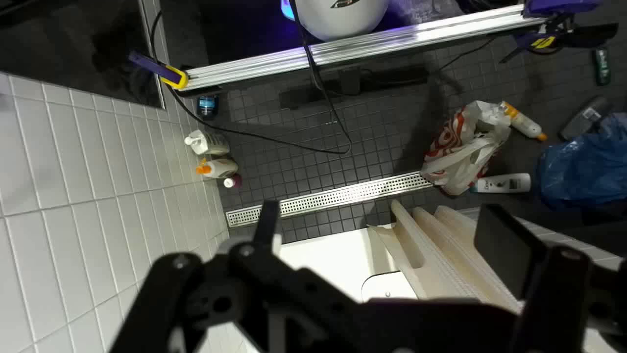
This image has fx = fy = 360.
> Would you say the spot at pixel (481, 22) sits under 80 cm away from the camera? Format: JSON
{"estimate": true}
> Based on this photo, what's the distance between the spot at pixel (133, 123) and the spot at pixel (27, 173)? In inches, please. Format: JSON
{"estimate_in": 15.7}
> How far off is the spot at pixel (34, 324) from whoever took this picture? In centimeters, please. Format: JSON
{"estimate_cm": 63.4}
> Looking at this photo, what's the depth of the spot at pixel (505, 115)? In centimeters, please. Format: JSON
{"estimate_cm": 104.6}
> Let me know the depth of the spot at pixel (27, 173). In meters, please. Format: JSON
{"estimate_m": 0.688}
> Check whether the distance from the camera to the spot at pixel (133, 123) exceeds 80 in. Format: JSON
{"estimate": false}
